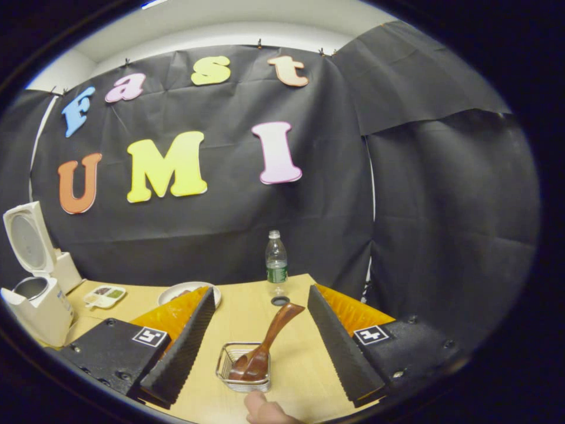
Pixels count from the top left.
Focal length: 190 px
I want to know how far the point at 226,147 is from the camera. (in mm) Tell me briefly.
About 704 mm.
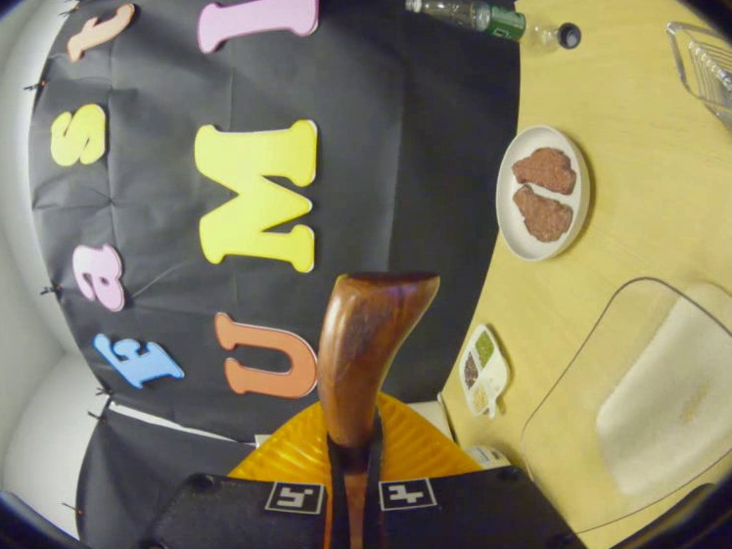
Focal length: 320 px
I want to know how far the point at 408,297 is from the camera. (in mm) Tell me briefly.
About 83 mm.
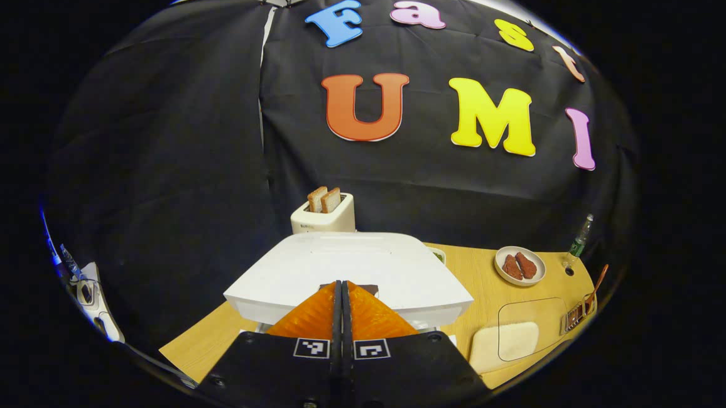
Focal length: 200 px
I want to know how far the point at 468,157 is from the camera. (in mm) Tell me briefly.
About 630 mm.
